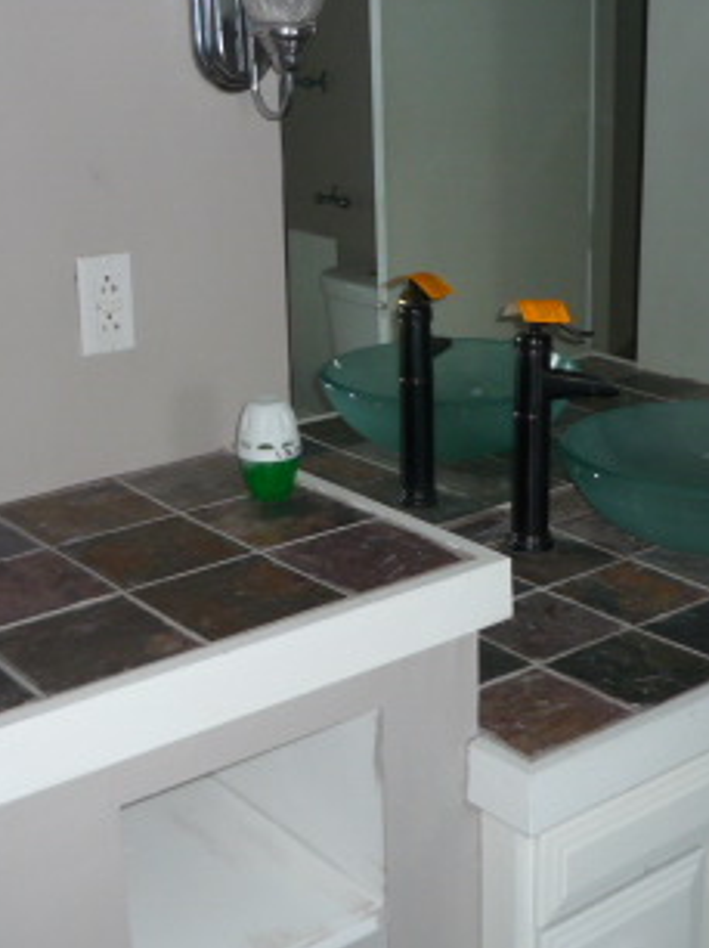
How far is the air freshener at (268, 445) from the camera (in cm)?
164.8
